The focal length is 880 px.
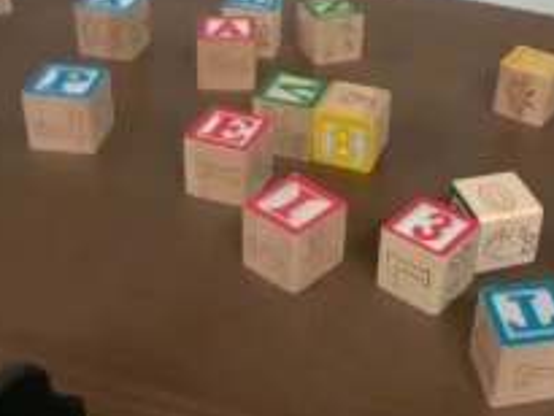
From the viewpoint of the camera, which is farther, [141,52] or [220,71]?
[141,52]

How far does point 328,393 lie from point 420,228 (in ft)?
0.24

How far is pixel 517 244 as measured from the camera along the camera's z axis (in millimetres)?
367

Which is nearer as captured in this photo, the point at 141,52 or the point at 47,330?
the point at 47,330

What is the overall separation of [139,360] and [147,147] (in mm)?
140

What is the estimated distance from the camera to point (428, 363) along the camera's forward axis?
0.34 metres

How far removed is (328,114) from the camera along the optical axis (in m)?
0.42

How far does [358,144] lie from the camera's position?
428mm

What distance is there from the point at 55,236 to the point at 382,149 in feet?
0.52

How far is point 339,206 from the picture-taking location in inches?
14.30

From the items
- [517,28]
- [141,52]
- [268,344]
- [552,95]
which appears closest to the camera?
[268,344]

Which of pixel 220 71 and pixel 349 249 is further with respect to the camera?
pixel 220 71

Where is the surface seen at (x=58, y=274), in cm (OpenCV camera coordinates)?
(-8.2, 2.4, 37.9)

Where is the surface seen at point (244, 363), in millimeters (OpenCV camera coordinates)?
(-10, 55, 339)

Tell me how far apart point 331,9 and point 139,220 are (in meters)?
0.19

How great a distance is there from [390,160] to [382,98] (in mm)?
34

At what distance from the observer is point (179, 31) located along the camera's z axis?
555mm

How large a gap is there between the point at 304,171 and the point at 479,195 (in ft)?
0.33

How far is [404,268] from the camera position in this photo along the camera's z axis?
355 mm

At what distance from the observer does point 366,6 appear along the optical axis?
1.952ft

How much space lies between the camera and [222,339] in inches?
13.69

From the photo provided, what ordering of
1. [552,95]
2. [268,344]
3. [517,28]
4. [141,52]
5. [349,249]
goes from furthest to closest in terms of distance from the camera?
[517,28], [141,52], [552,95], [349,249], [268,344]

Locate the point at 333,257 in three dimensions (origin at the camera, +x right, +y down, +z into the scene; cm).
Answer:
(2.4, 2.0, 37.5)
